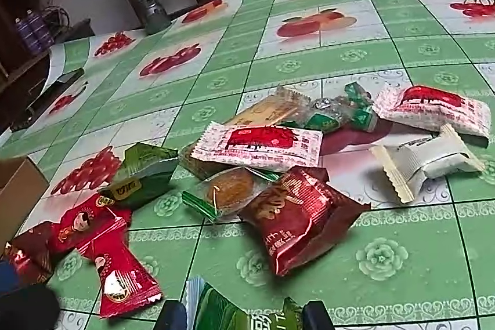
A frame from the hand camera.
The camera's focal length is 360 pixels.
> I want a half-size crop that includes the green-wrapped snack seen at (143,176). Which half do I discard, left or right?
right
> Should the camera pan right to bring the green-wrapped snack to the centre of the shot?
no
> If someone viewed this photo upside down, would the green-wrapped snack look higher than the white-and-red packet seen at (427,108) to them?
yes
